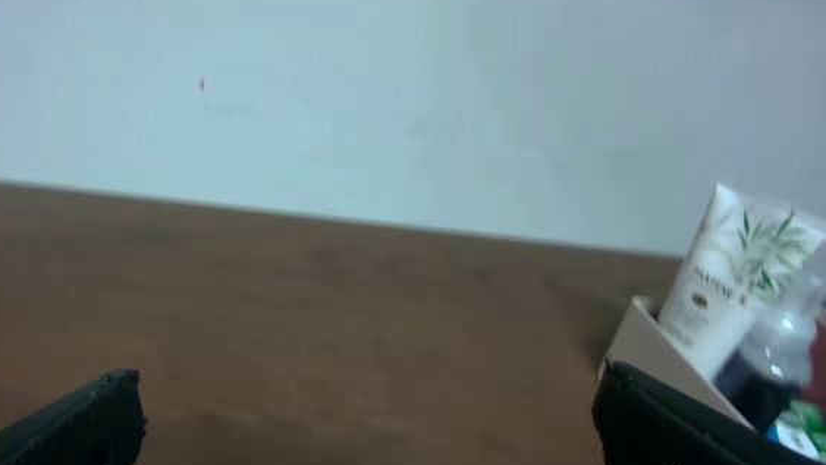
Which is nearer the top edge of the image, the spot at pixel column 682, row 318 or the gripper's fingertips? the spot at pixel column 682, row 318
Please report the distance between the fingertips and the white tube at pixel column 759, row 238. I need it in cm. 34.8
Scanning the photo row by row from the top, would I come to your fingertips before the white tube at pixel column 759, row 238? no
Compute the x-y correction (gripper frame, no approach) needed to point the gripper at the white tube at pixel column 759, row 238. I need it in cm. right: 26.7 and down: 7.7
